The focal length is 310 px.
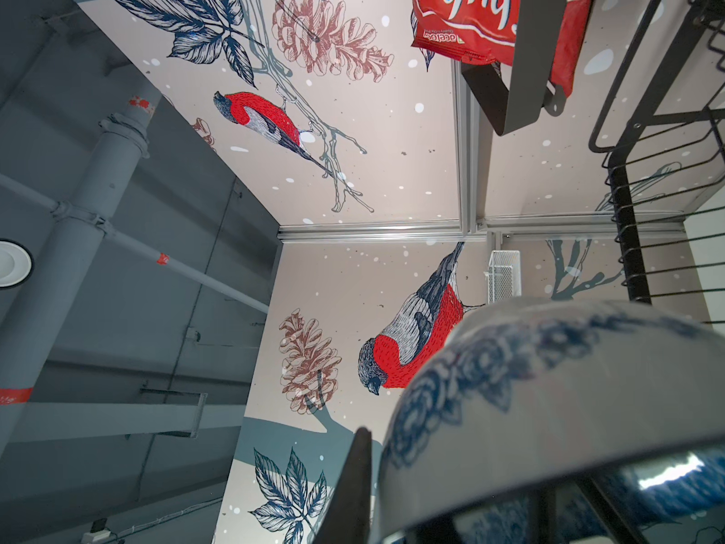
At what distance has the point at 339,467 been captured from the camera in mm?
663

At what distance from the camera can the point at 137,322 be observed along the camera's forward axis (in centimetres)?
253.0

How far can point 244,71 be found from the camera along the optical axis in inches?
19.65

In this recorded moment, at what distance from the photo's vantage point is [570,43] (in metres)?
0.225

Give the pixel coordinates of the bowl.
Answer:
(612, 400)

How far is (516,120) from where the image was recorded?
0.284 m

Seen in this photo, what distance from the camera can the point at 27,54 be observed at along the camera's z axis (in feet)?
6.113

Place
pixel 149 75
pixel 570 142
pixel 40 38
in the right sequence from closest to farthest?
1. pixel 570 142
2. pixel 149 75
3. pixel 40 38

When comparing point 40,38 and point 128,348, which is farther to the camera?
point 128,348

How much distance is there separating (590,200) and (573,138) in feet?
0.600

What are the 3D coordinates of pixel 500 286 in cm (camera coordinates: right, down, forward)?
(28.4, 2.8, 60.2)

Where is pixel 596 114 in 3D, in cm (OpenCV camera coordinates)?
(36.5, -23.0, 44.2)

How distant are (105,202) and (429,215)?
1.593 meters

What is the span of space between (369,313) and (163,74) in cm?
58.0

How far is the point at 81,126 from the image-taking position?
2095mm

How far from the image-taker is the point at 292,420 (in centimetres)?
73.1

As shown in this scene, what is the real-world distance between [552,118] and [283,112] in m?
0.454

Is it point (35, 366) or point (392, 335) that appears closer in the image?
point (392, 335)
